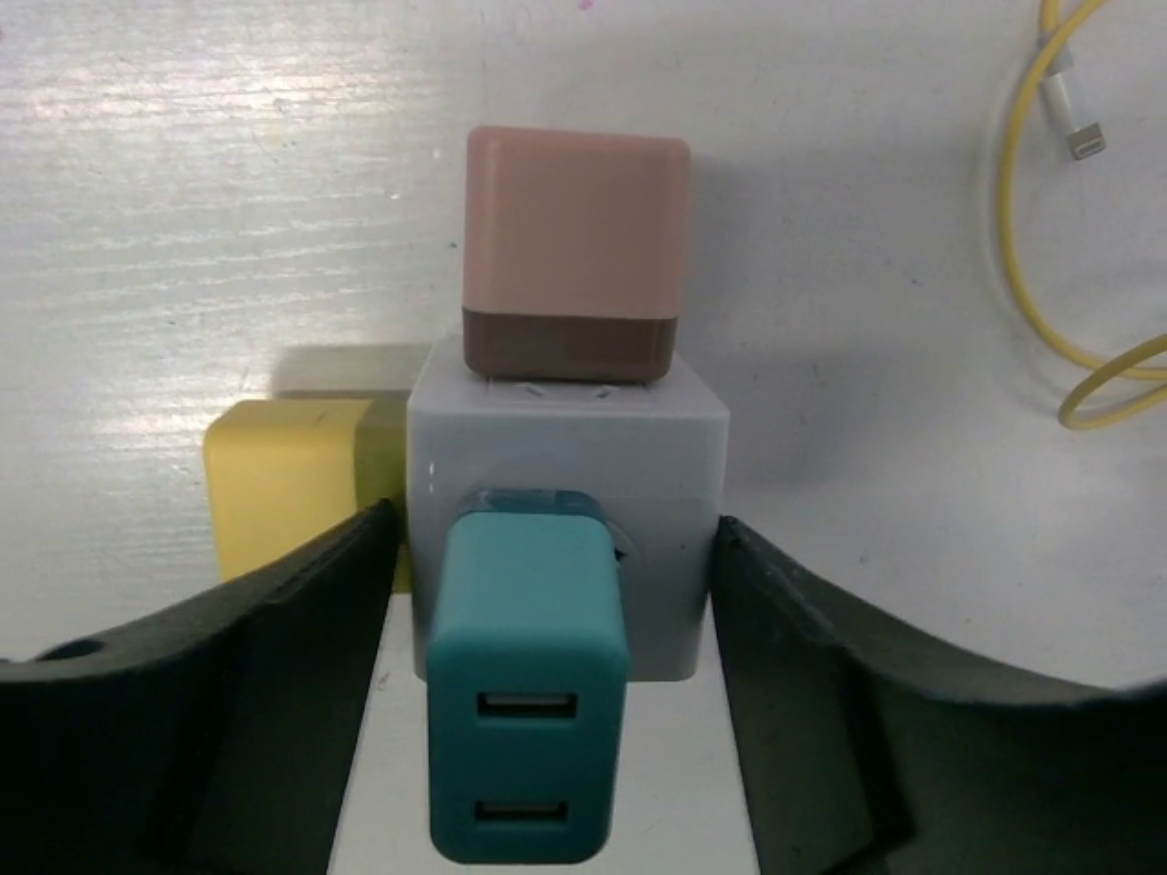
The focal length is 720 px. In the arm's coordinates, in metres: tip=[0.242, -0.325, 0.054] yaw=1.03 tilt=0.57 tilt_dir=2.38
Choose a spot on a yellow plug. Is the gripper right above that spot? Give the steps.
Yellow plug: at (294, 463)
Spot straight below the gripper: (552, 526)
Offset right in the picture ≈ -0.052 m
Offset up in the picture ≈ 0.012 m
Picture right, in the arm's axes = (cos(yaw), sin(yaw)) = (cos(1.03), sin(1.03)) = (0.515, 0.857)
Picture up, in the arm's axes = (-sin(yaw), cos(yaw)) = (-0.857, 0.515)
Move = offset right · picture right + offset up · picture up = -0.052 · (0.515, 0.857) + 0.012 · (-0.857, 0.515) = (-0.037, -0.038) m
Goal = tip + move = (0.242, -0.325) + (-0.037, -0.038) = (0.205, -0.363) m
Length of the move = √((-0.037)² + (-0.038)²) = 0.053 m
Lined up (within 0.02 m)? 0.053 ≥ 0.02, so no
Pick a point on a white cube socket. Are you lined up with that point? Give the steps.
White cube socket: at (642, 447)
Spot straight below the gripper: (552, 526)
Offset right in the picture ≈ 0.015 m
Offset up in the picture ≈ 0.024 m
Picture right, in the arm's axes = (cos(yaw), sin(yaw)) = (cos(1.03), sin(1.03)) = (0.515, 0.857)
Picture up, in the arm's axes = (-sin(yaw), cos(yaw)) = (-0.857, 0.515)
Move = offset right · picture right + offset up · picture up = 0.015 · (0.515, 0.857) + 0.024 · (-0.857, 0.515) = (-0.013, 0.025) m
Goal = tip + move = (0.242, -0.325) + (-0.013, 0.025) = (0.229, -0.300) m
Length of the move = √((-0.013)² + 0.025²) = 0.028 m
Lined up (within 0.02 m)? 0.028 ≥ 0.02, so no
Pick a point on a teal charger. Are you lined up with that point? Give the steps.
Teal charger: at (529, 646)
Spot straight below the gripper: (552, 526)
Offset right in the picture ≈ -0.009 m
Offset up in the picture ≈ 0.012 m (as if seen from straight overhead; perspective puts the point's pixel below the landing spot)
Picture right, in the arm's axes = (cos(yaw), sin(yaw)) = (cos(1.03), sin(1.03)) = (0.515, 0.857)
Picture up, in the arm's axes = (-sin(yaw), cos(yaw)) = (-0.857, 0.515)
Move = offset right · picture right + offset up · picture up = -0.009 · (0.515, 0.857) + 0.012 · (-0.857, 0.515) = (-0.015, -0.002) m
Goal = tip + move = (0.242, -0.325) + (-0.015, -0.002) = (0.227, -0.327) m
Length of the move = √((-0.015)² + (-0.002)²) = 0.015 m
Lined up (within 0.02 m)? 0.015 < 0.02, so yes
